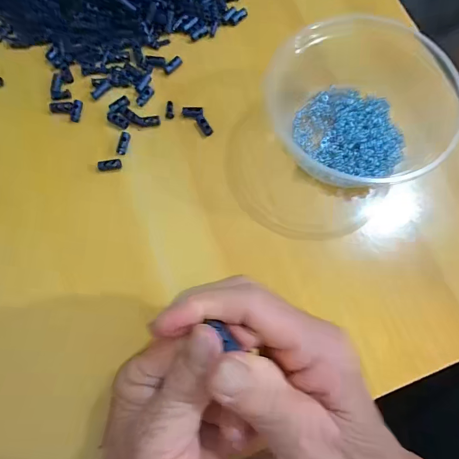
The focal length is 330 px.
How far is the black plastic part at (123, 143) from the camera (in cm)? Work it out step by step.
Endpoints: (126, 131), (120, 155)
Physical size ≈ 2.1 cm
Size in the image = √((126 − 120)² + (155 − 131)²) = 25 px
Depth = focal length × physical size ÷ size in the image = 330 × 2.1 ÷ 25 = 27.7 cm
